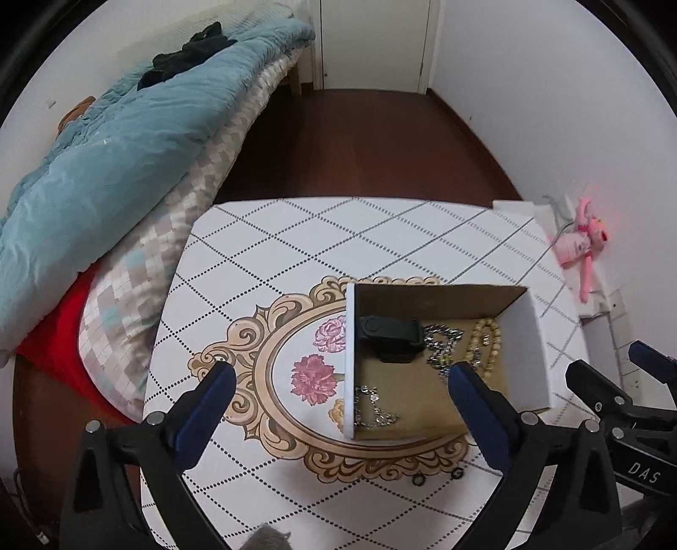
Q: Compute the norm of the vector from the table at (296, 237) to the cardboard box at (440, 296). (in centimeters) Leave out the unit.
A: 18.7
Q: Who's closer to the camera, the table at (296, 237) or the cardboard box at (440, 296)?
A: cardboard box
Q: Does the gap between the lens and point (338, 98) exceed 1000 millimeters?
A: yes
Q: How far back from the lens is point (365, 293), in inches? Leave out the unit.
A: 8.4
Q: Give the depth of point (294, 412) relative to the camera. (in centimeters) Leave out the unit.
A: 21.9
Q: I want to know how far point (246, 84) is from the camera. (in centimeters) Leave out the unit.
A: 50.7
